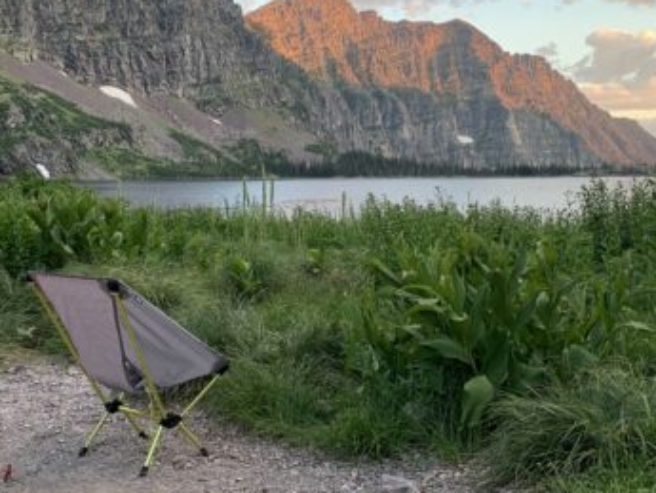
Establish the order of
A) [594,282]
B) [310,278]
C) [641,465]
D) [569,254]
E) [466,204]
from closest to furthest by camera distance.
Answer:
[641,465] < [594,282] < [569,254] < [310,278] < [466,204]

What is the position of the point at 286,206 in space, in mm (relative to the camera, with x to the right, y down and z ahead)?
(-775, -741, 15579)

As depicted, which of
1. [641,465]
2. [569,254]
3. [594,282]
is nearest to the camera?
[641,465]

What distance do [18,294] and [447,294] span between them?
17.3 ft

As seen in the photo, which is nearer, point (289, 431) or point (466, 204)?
point (289, 431)

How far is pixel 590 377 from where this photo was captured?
15.5ft

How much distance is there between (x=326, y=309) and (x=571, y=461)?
3.52m

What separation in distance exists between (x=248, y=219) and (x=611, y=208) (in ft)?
19.5

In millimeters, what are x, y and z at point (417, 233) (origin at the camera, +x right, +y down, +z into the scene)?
(1082, -162, 10203)

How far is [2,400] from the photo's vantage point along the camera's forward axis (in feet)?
21.1

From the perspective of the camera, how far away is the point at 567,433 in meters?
4.33

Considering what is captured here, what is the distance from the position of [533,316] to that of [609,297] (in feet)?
3.02

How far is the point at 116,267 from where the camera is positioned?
890cm

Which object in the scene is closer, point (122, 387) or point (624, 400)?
point (624, 400)

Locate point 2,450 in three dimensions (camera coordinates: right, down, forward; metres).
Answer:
(-2.09, 1.30, 5.40)

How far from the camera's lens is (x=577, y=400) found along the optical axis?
4464mm

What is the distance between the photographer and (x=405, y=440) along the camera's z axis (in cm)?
503

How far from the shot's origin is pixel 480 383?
15.4 ft

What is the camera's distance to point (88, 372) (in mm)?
5411

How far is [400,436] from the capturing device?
502 centimetres

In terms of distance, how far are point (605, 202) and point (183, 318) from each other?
195 inches

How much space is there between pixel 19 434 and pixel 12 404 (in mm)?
714

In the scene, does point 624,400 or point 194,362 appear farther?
point 194,362
